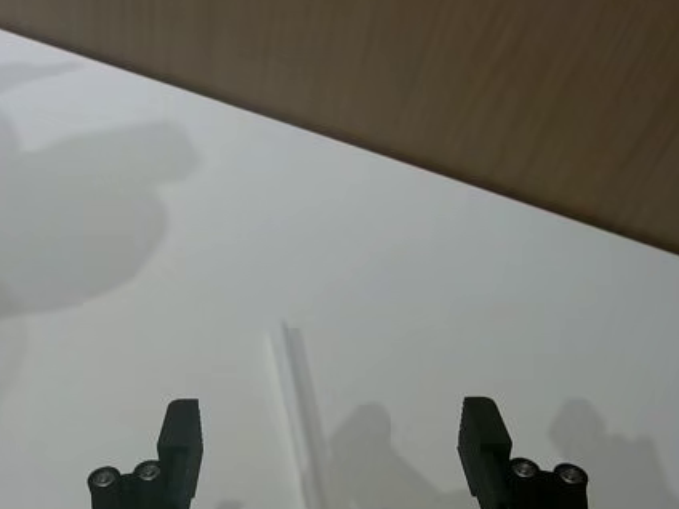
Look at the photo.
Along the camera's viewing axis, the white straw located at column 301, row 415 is 0.25 m out.
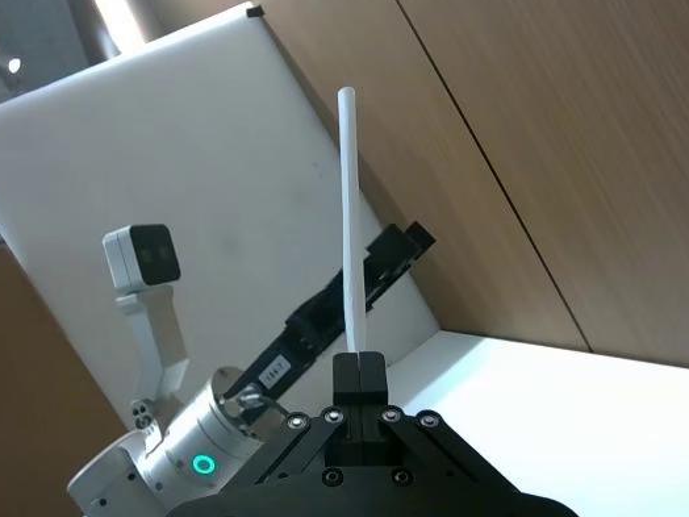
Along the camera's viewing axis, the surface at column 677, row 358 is 0.54 m out.
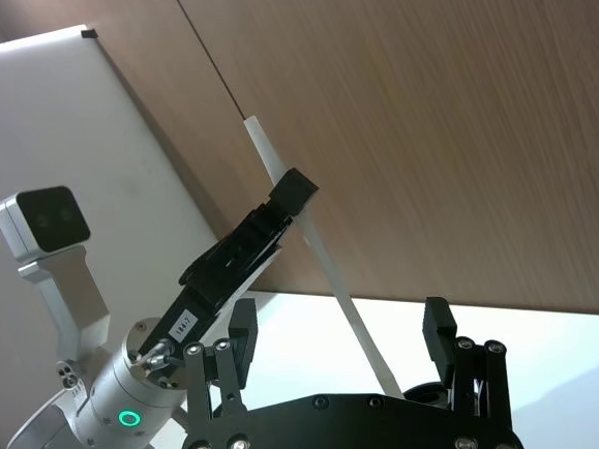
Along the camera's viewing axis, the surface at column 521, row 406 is 0.35 m out.
